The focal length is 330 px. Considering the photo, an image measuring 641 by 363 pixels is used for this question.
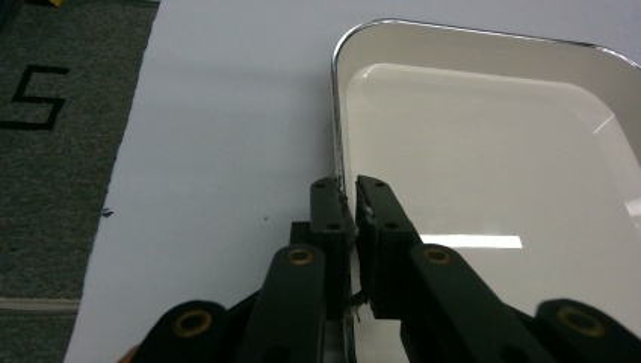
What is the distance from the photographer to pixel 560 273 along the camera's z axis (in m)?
0.14

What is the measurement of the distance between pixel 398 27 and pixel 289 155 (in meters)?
0.08

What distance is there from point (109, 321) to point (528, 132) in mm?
203

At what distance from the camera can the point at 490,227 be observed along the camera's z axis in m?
0.14

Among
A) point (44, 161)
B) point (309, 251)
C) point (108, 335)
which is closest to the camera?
point (309, 251)

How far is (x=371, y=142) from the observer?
0.16 m

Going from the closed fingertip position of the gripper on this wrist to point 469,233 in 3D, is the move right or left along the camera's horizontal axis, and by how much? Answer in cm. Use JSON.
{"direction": "right", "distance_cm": 5.2}

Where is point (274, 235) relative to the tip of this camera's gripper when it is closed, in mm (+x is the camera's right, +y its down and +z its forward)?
(-28, 14, 19)

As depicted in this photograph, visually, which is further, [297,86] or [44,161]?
[44,161]

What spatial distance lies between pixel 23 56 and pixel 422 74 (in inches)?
48.78

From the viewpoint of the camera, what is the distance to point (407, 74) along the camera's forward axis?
176mm

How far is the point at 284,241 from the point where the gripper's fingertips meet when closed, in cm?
3.5

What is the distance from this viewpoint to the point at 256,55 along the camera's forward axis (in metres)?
0.17

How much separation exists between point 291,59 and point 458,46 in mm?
86

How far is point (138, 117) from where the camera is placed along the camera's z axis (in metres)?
0.14

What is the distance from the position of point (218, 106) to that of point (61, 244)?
84.4cm

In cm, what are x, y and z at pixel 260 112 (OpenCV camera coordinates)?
(-2.8, -3.2, 15.4)

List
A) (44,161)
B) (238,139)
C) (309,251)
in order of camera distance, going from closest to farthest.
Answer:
(309,251), (238,139), (44,161)

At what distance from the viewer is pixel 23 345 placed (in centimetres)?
65.3

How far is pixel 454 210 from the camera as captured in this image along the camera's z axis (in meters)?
0.14

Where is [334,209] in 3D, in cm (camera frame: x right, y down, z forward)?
(0.4, 0.7, 8.6)

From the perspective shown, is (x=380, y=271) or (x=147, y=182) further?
(x=147, y=182)

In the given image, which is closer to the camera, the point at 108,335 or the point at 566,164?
the point at 108,335

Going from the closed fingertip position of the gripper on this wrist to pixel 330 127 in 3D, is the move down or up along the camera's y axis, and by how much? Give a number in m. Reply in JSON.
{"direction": "up", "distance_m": 0.033}

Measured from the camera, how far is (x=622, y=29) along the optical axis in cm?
21.5

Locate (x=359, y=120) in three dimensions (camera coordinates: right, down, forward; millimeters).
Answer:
(19, -31, 163)

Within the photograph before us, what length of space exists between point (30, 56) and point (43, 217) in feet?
1.70
